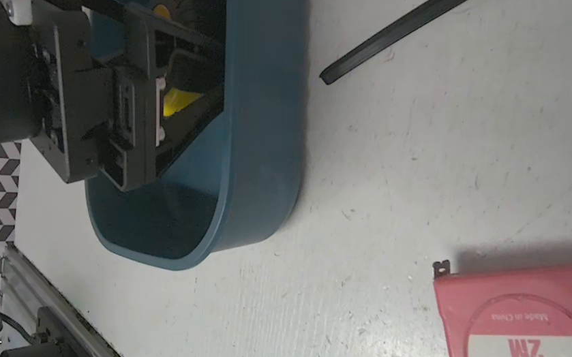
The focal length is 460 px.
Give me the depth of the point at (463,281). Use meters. 0.179 meters
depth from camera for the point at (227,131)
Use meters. 0.204 meters
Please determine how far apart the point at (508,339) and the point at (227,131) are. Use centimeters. 12.6 centimeters
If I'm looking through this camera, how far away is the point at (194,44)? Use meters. 0.210 meters
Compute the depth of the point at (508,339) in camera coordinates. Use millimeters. 168 millimeters
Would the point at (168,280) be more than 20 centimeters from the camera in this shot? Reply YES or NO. YES
